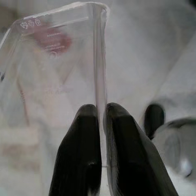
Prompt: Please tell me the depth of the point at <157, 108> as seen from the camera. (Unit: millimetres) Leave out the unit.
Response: 611

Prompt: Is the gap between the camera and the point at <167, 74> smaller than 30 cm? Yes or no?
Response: no

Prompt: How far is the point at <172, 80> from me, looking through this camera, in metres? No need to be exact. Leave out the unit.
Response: 0.60

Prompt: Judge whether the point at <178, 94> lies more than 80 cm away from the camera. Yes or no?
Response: no

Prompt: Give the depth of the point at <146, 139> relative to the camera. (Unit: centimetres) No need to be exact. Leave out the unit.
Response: 7

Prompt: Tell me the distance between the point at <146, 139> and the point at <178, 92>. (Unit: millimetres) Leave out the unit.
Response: 597

